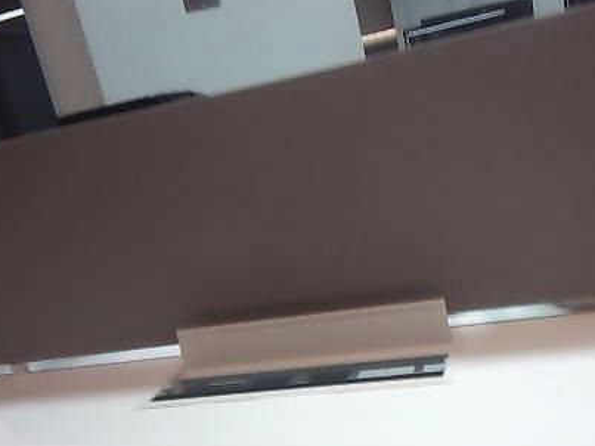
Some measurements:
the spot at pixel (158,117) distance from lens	87 centimeters
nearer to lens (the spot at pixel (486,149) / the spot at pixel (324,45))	the spot at pixel (486,149)
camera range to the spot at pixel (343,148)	81 centimeters
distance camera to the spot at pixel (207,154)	86 centimeters
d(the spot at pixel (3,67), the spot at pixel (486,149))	344 centimeters
